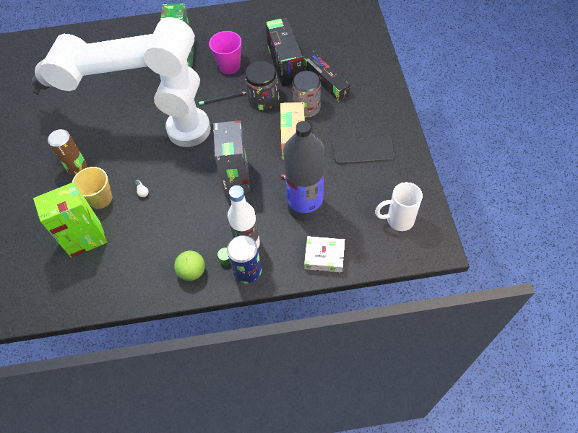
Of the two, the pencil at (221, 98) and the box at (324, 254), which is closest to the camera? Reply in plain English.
Between the pencil at (221, 98) and the box at (324, 254), the one that comes first in depth is the box.
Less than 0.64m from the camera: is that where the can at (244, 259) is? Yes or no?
no
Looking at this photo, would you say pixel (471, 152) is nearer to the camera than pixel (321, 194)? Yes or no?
no
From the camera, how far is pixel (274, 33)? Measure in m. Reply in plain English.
The depth of pixel (274, 33) is 1.59m.
